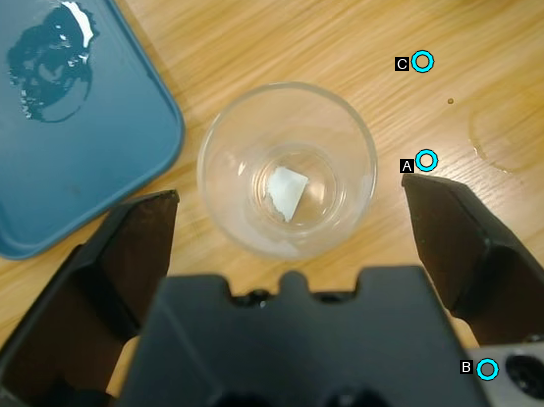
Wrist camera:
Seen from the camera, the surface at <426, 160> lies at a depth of 18.9 cm.
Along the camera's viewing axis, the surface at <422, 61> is 19.3 cm out.
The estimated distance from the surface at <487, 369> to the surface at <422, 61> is 20.5 cm.
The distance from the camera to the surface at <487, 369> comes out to 4.3 cm.
